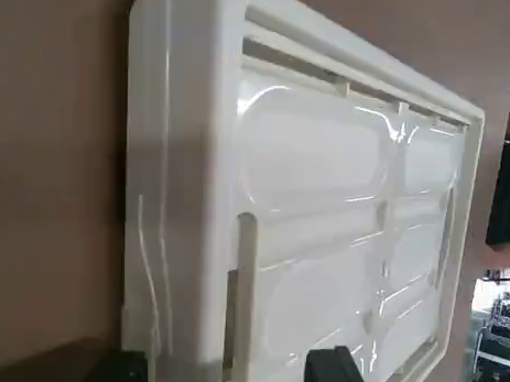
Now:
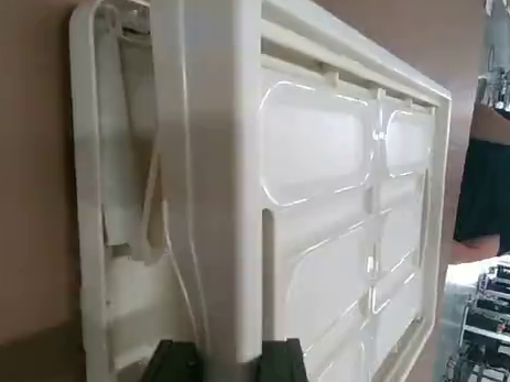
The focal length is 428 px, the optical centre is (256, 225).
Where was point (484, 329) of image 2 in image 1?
[498, 356]
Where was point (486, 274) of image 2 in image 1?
[501, 300]
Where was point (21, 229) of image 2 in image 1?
[64, 240]
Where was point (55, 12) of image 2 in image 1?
[116, 0]
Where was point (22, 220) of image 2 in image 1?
[66, 230]
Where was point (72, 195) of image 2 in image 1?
[120, 203]
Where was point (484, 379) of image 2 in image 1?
out of view
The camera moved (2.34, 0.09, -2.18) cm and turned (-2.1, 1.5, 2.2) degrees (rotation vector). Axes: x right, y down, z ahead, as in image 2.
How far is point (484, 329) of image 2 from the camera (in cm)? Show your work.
Same point in image 1: (498, 356)
Lens distortion: small
With the camera's turn undone = (498, 356) rotated by (2.1, -1.5, -2.2) degrees = (486, 328)
Shift in x = 486 - 484 = 2 px, too small to triangulate
Depth ≈ 612.2 cm
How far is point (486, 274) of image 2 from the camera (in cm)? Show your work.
Same point in image 1: (501, 300)
Lens distortion: small
With the camera's turn undone = (501, 300) rotated by (2.1, -1.5, -2.2) degrees = (487, 274)
Shift in x = 487 - 486 = 1 px, too small to triangulate
Depth ≈ 634.5 cm
